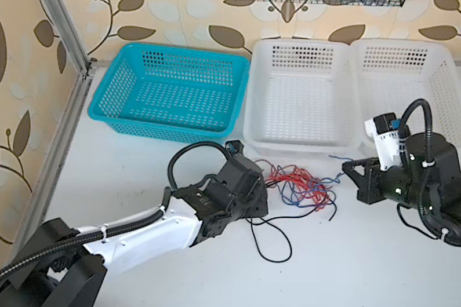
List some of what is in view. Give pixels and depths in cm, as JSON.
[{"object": "teal plastic basket", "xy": [187, 94], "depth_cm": 115.8}]
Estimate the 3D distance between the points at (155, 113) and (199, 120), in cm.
12.2
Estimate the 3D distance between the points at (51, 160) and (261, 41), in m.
0.630
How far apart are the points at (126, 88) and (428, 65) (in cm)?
80.7
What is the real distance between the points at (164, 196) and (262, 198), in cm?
23.9
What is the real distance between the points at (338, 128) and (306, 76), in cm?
19.1
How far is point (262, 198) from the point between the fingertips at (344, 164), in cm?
16.6
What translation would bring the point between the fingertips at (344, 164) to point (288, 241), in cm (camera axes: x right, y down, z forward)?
-9.9, 17.6, 9.7
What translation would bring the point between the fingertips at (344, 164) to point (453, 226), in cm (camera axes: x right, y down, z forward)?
9.8, 5.2, -23.2
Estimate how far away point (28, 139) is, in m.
1.002
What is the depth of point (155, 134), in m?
1.027
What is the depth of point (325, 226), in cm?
90.9
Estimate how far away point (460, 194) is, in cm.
61.2
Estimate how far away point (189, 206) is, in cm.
61.7
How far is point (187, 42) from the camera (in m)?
1.205
